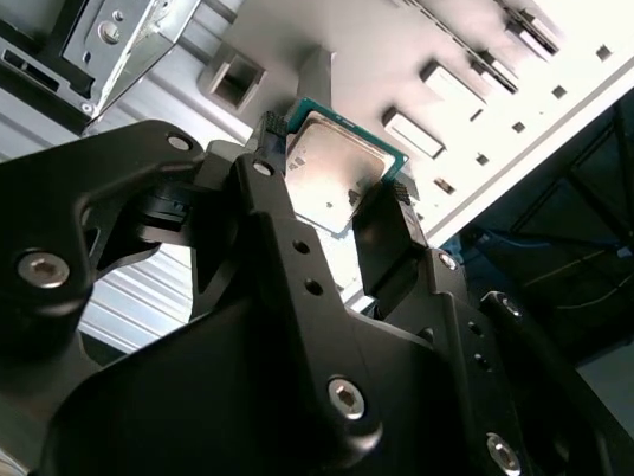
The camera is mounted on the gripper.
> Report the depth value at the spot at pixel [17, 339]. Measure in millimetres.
around 61 millimeters
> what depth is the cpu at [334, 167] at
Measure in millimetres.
around 146 millimeters
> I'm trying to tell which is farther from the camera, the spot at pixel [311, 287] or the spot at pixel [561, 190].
the spot at pixel [561, 190]
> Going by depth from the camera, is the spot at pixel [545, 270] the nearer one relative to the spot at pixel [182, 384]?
no
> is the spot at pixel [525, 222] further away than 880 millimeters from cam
yes
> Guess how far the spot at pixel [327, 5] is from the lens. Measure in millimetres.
around 345 millimeters
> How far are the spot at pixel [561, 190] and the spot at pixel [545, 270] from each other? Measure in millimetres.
around 319 millimeters
